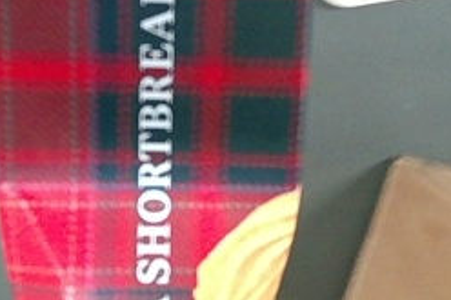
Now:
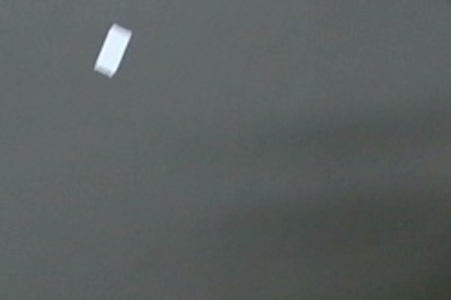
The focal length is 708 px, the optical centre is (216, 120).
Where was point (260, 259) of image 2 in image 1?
hidden
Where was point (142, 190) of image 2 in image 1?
out of view
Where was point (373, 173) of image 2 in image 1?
hidden
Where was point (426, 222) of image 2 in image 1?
hidden
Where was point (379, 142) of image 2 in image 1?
hidden
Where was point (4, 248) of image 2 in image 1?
out of view
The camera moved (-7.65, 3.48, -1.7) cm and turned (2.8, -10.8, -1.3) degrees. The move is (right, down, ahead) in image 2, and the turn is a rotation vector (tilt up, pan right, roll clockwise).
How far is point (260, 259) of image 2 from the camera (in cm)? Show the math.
In image 1: hidden, so can't triangulate
Depth ≈ 63.0 cm
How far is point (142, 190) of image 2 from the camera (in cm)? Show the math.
In image 1: out of view, so can't triangulate
Depth ≈ 61.5 cm
